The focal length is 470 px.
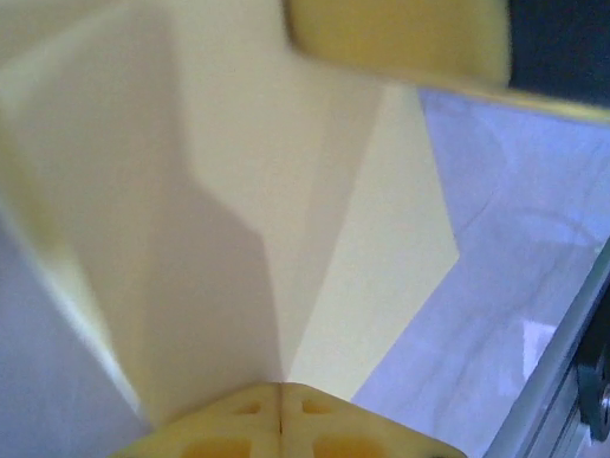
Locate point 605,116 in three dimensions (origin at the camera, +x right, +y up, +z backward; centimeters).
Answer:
(4.4, 1.6, -7.0)

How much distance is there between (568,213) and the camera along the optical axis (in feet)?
0.719

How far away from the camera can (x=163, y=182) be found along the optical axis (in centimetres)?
7.4

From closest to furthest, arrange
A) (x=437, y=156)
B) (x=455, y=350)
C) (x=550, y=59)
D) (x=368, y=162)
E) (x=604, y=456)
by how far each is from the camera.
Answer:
(x=550, y=59), (x=368, y=162), (x=437, y=156), (x=455, y=350), (x=604, y=456)

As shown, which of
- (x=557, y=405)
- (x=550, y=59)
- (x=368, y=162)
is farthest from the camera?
(x=557, y=405)

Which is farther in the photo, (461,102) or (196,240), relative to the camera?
(461,102)

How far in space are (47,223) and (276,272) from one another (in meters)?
0.044

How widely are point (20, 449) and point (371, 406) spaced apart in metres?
0.085

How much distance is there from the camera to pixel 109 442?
2.80 inches

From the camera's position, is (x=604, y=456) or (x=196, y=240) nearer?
(x=196, y=240)

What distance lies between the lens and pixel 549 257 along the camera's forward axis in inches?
8.15

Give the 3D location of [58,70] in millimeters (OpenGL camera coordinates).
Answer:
(-34, 22, -61)

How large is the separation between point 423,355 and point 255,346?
0.218 feet

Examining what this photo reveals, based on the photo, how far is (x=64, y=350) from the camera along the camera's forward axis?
65mm

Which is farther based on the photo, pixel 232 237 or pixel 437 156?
pixel 437 156

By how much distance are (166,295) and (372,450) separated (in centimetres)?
4.1

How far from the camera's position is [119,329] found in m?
0.071

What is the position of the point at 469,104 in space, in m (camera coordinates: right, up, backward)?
(0.050, 0.037, -0.143)

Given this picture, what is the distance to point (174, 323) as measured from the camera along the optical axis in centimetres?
7.8

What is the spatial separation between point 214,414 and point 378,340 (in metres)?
0.057

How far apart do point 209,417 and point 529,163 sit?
6.11 inches

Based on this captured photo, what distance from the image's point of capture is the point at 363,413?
0.253 feet

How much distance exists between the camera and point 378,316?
0.121 m
